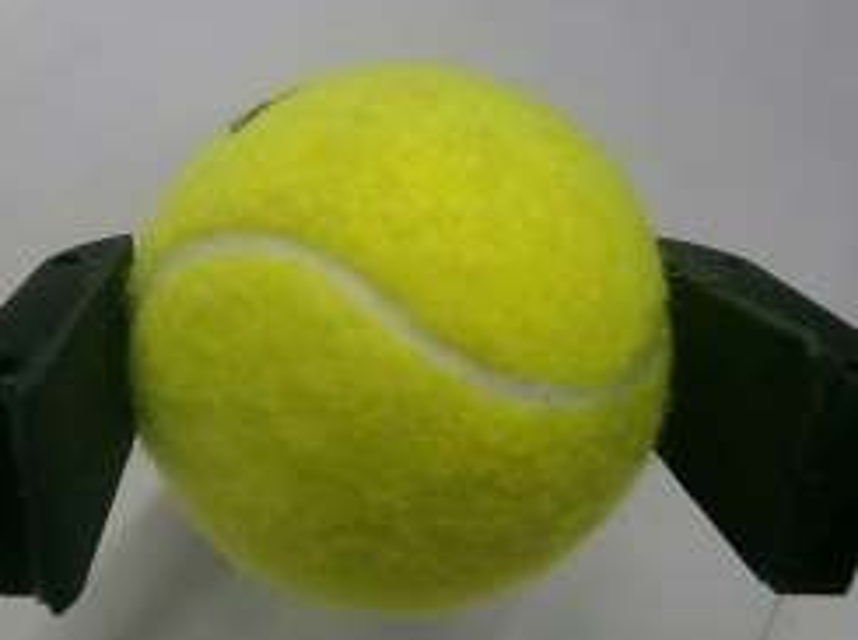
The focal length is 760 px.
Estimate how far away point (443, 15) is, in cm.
21.1
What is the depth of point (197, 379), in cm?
8.8
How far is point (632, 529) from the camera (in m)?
0.16
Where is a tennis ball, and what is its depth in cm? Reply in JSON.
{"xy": [397, 361], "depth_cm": 7.7}
